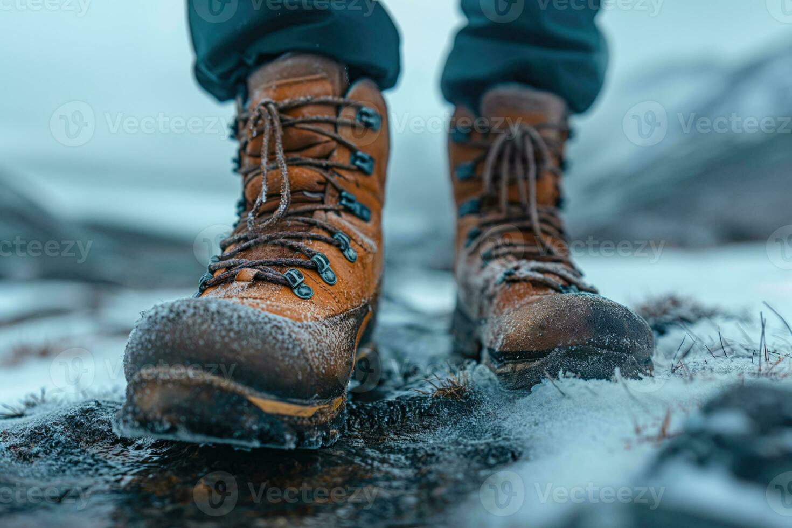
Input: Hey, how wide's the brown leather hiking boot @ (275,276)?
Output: 9.4 centimeters.
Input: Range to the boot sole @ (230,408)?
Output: 30.9 centimeters.
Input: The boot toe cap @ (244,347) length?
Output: 10.3 centimeters.
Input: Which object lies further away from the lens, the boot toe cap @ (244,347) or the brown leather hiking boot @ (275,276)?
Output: The brown leather hiking boot.
